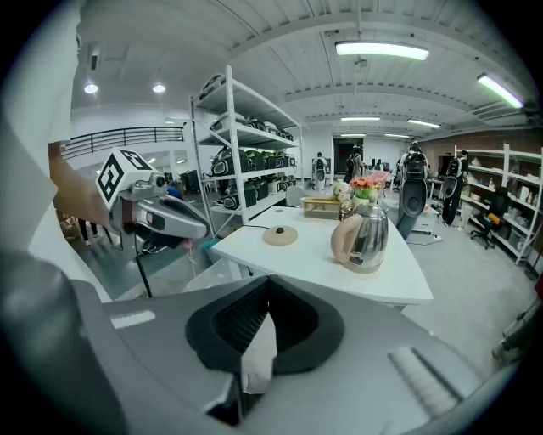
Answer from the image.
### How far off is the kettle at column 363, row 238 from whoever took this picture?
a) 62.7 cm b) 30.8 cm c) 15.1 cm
b)

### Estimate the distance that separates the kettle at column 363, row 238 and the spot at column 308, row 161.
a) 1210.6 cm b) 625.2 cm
b)

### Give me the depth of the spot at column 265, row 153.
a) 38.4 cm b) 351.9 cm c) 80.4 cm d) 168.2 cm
d)

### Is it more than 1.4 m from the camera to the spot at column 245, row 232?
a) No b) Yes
a)

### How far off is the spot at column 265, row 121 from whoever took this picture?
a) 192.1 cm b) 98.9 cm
a)

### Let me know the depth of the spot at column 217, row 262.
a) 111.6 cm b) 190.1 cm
a)

